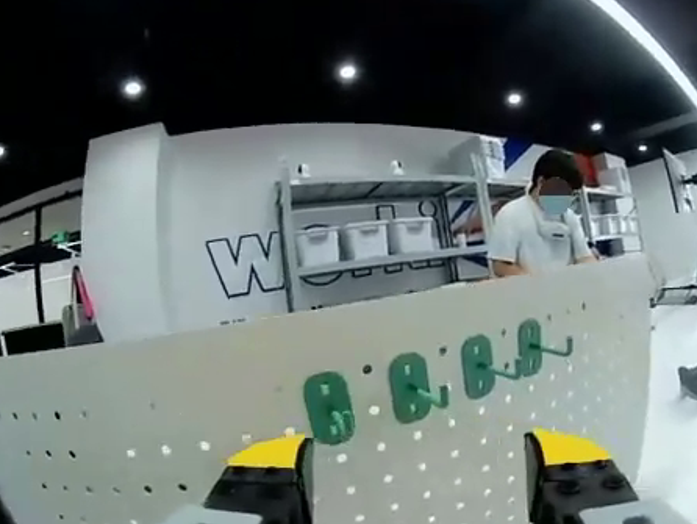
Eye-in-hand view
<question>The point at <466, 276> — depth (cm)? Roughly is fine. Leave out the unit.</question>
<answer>294</answer>
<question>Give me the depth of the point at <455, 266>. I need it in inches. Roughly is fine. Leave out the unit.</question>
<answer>116</answer>
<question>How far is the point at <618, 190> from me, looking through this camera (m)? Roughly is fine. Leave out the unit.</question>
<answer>3.32</answer>
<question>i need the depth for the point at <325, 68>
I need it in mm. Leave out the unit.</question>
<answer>2425</answer>
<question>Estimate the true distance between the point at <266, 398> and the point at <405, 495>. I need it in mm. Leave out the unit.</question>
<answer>115</answer>
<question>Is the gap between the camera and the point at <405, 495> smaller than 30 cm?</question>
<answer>yes</answer>
